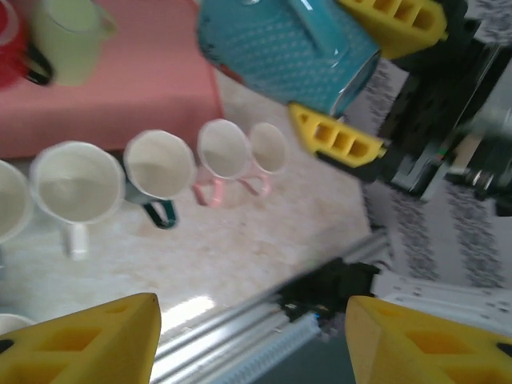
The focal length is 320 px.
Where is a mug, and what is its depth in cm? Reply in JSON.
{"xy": [301, 51], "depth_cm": 17.7}
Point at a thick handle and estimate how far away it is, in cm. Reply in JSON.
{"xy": [314, 14], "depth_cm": 15.8}
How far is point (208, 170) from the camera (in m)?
0.412
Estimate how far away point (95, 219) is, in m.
0.320
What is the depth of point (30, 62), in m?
0.367
